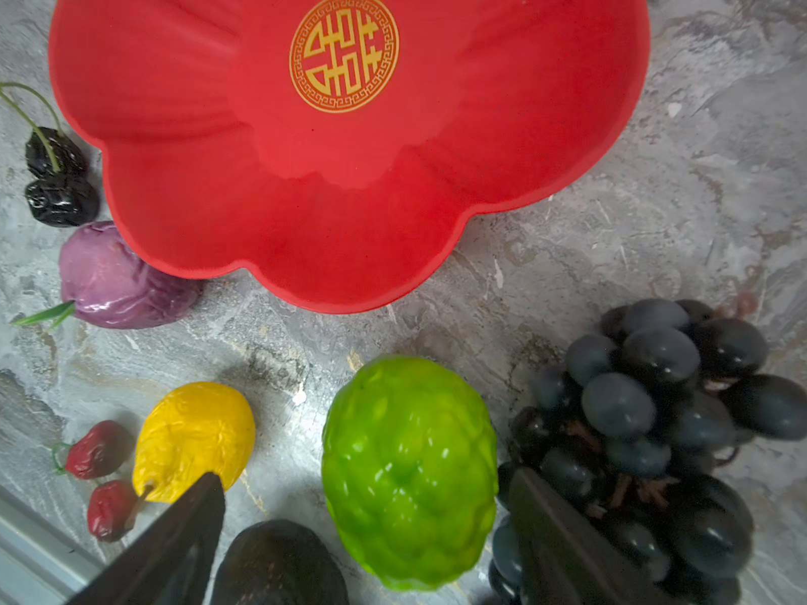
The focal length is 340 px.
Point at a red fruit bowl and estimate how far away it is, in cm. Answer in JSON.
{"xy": [308, 137], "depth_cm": 18.2}
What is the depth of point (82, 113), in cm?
15.7
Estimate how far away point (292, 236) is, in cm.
15.6
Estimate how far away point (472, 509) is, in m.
0.104
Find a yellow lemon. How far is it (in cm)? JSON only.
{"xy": [197, 435], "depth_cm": 14.5}
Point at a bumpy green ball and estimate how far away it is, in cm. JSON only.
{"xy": [409, 435], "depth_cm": 10.6}
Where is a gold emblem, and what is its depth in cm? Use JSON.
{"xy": [345, 39], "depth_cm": 17.8}
